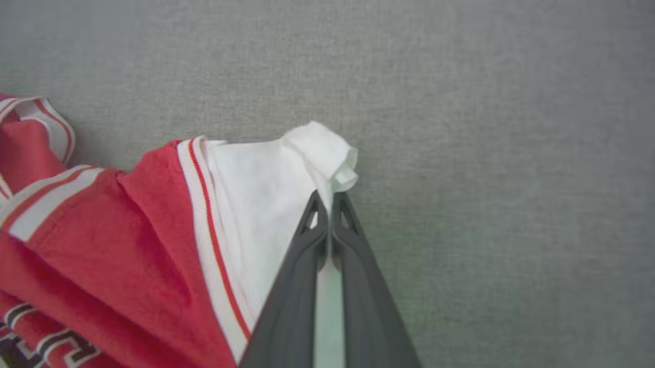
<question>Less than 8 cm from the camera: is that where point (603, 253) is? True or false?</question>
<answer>false</answer>
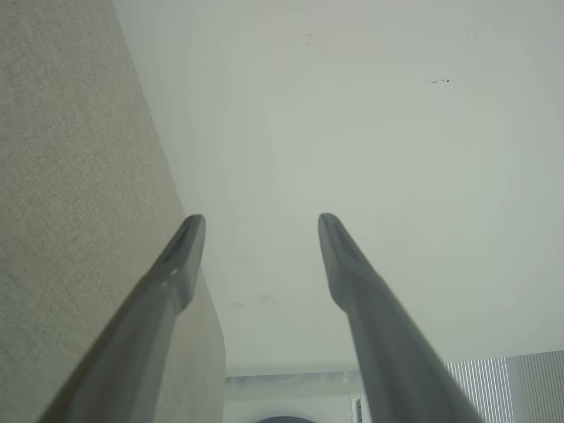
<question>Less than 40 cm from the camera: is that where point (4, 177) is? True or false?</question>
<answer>true</answer>
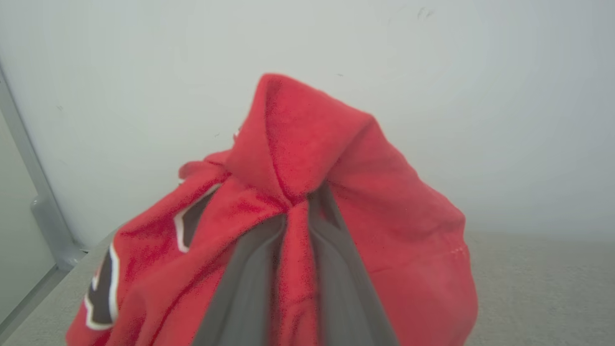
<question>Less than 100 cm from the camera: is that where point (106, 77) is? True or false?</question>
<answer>true</answer>
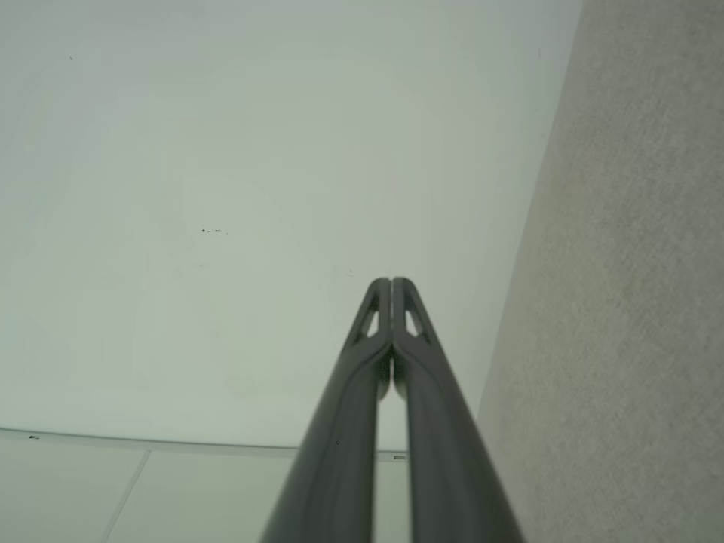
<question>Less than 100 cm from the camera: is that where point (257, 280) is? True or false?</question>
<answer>true</answer>
